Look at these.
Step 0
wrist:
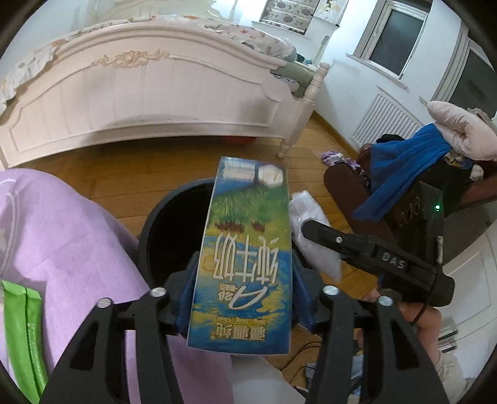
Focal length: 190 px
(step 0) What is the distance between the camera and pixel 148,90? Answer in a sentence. Seen from the camera, pixel 148,90 lies at a depth of 63.4 cm.
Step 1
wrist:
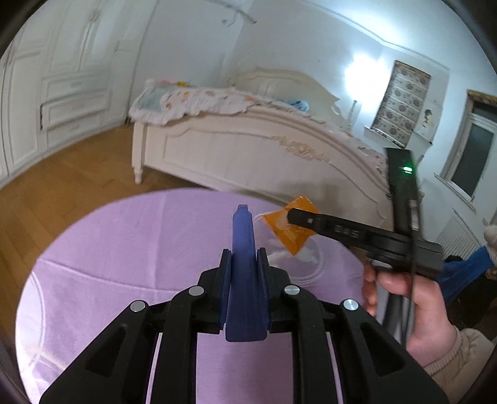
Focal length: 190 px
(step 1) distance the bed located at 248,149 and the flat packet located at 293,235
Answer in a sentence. Going straight from the bed located at 248,149 to the flat packet located at 293,235 covers 84.6 cm.
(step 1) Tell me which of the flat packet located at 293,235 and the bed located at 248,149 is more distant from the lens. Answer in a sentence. Comparing how far the flat packet located at 293,235 and the bed located at 248,149 are from the camera, the farther is the bed.
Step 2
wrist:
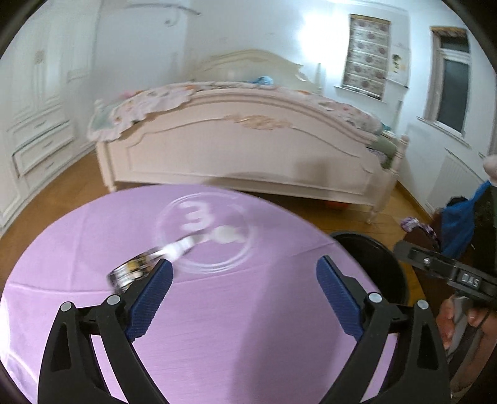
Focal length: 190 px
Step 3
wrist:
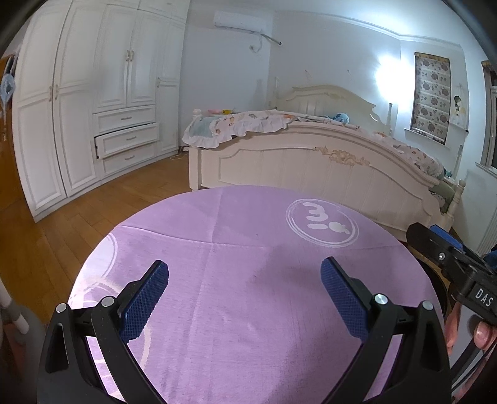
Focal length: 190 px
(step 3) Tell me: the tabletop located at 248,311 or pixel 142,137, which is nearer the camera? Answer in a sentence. Of the tabletop located at 248,311 and pixel 142,137, nearest the camera position is the tabletop located at 248,311.
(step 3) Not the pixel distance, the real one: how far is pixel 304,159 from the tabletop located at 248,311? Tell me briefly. Straight-line distance, pixel 304,159 to the tabletop located at 248,311: 99.3 cm.
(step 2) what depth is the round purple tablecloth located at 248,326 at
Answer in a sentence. The estimated depth of the round purple tablecloth located at 248,326 from the camera is 16.8 cm.
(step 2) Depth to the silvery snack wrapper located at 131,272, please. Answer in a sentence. Along the camera's viewing axis, the silvery snack wrapper located at 131,272 is 19.0 cm out.
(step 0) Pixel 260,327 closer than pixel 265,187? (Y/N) Y
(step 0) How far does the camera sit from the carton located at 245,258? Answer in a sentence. Looking through the camera, the carton located at 245,258 is about 10.1 cm away.
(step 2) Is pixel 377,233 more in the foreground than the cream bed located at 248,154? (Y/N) N
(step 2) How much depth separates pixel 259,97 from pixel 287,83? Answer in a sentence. Pixel 287,83 is more remote from the camera than pixel 259,97 by 159.1 cm.
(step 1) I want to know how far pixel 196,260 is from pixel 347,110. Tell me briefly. Between pixel 196,260 and pixel 347,110, the distance is 321.5 cm.
